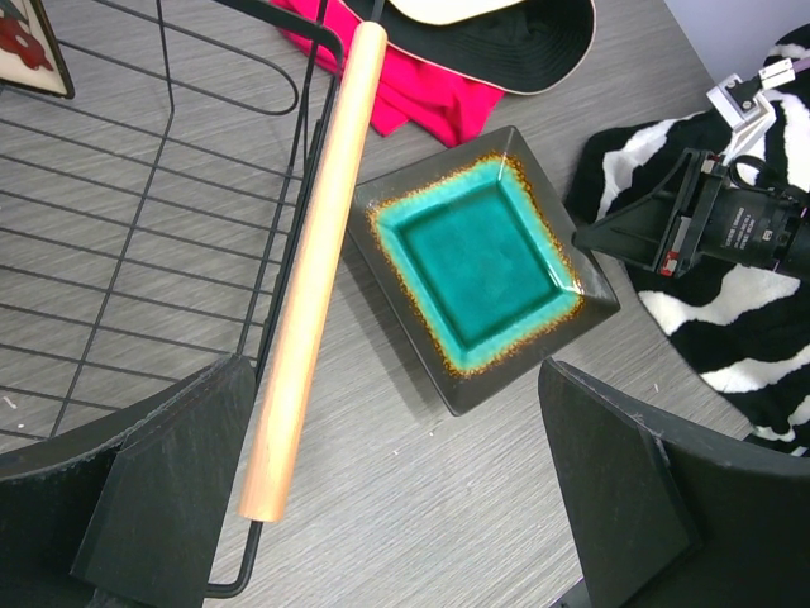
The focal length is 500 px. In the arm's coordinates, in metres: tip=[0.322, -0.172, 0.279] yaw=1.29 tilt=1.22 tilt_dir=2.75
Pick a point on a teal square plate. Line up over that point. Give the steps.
Teal square plate: at (462, 233)
Spot straight below the gripper: (299, 432)
Offset right in the picture ≈ 0.131 m
Offset up in the picture ≈ 0.174 m
Picture right, in the arm's axes = (cos(yaw), sin(yaw)) = (cos(1.29), sin(1.29)) = (0.277, 0.961)
Picture up, in the arm's axes = (-sin(yaw), cos(yaw)) = (-0.961, 0.277)
Move = offset right × picture right + offset up × picture up = 0.131 × (0.277, 0.961) + 0.174 × (-0.961, 0.277) = (-0.131, 0.174) m
New position = tip + move = (0.322, -0.172) + (-0.131, 0.174) = (0.191, 0.002) m
Distance to move = √((-0.131)² + 0.174²) = 0.218 m
Already lined up (within 0.02 m)? 0.218 ≥ 0.02, so no
